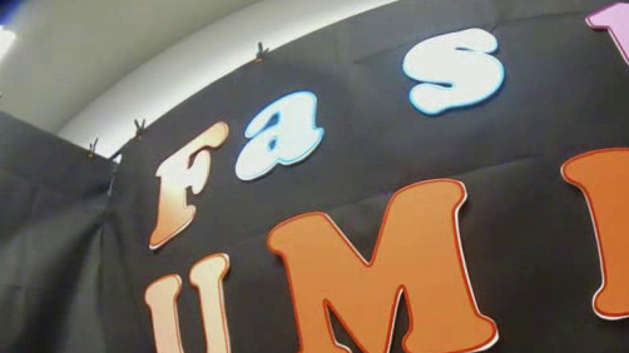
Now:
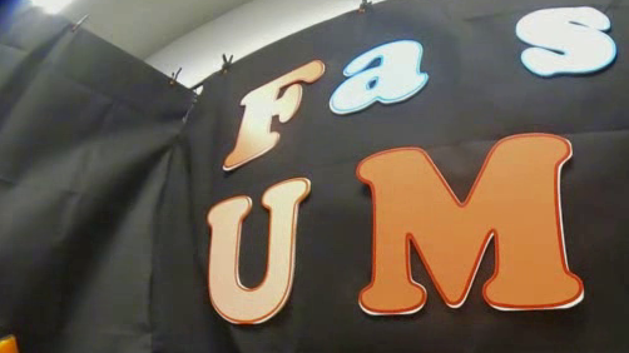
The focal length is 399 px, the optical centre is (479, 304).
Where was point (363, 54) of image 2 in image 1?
[262, 111]
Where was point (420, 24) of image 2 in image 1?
[313, 71]
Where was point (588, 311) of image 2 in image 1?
[507, 348]
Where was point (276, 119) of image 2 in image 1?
[190, 191]
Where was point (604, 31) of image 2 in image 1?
[491, 54]
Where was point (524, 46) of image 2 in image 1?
[412, 84]
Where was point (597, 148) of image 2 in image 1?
[492, 184]
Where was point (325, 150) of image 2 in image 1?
[237, 221]
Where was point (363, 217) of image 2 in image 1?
[282, 287]
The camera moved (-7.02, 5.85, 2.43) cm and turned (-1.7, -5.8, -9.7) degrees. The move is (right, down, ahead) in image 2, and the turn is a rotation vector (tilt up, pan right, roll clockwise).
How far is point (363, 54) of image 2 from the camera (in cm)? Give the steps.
In image 1: (262, 111)
Lens distortion: too large to triangulate
Depth ≈ 73.5 cm
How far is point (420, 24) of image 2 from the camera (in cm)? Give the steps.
In image 1: (313, 71)
Lens distortion: too large to triangulate
Depth ≈ 71.0 cm
